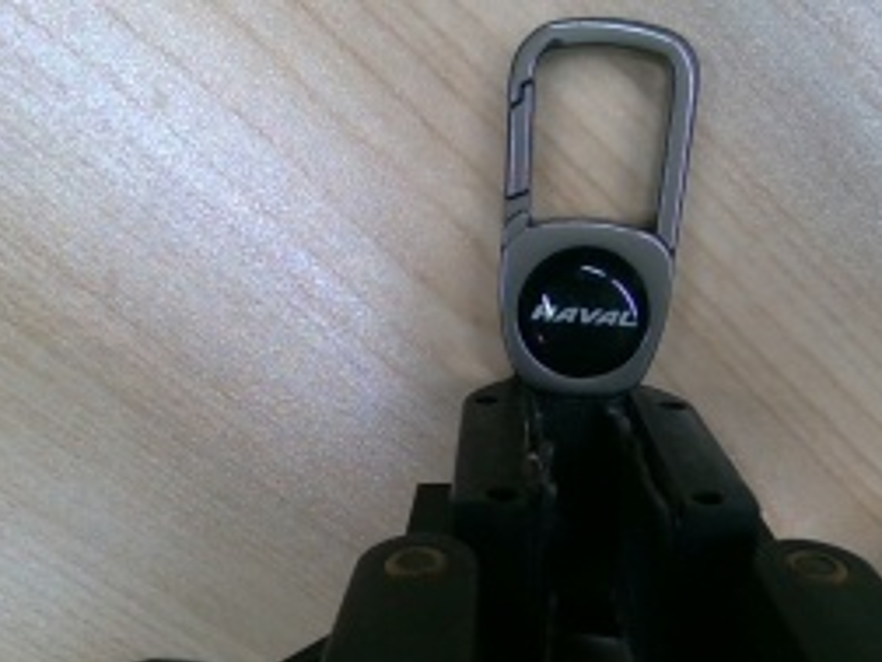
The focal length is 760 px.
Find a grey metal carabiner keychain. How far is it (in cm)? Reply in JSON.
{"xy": [586, 267], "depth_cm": 7.8}
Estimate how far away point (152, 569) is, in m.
0.12
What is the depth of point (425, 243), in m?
0.10
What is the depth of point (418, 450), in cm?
10.8
